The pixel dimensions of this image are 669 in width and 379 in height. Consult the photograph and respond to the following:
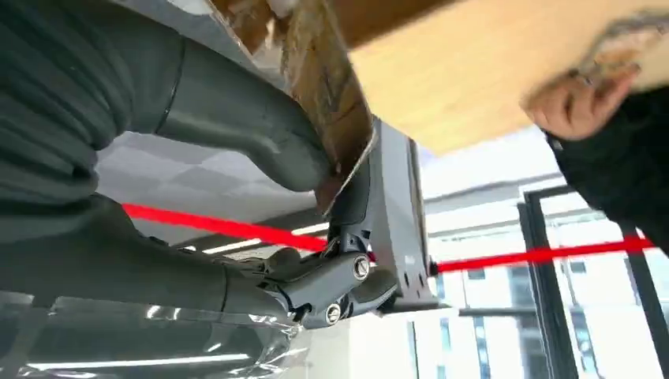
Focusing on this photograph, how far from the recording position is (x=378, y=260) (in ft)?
4.057

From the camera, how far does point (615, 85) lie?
0.393 meters

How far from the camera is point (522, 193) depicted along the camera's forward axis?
3.158 metres

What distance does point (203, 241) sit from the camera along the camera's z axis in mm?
4883

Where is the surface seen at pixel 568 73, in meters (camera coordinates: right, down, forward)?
(0.283, -0.143, 0.409)

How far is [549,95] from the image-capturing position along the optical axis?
43.3 centimetres

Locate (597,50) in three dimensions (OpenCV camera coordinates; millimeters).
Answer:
(285, -154, 367)

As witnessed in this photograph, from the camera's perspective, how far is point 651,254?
2670 millimetres

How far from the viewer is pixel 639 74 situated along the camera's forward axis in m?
0.407

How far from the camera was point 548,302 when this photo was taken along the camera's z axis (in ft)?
9.299

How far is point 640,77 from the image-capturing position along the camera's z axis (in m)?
0.418

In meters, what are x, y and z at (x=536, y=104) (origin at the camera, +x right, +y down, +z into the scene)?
(0.268, -0.116, 0.450)
